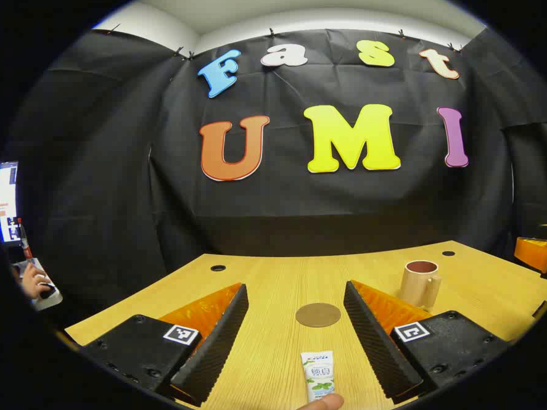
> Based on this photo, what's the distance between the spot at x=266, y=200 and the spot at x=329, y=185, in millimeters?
~219 mm
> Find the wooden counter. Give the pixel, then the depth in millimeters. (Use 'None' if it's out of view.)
x=275, y=348, 238 mm
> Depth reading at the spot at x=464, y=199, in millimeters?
~525 mm
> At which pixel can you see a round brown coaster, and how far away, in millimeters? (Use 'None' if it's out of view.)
x=317, y=315, 323 mm
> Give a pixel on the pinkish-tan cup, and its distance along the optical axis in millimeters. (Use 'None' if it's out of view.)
x=420, y=283, 257 mm
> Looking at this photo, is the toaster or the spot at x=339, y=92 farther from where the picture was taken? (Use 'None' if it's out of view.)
None
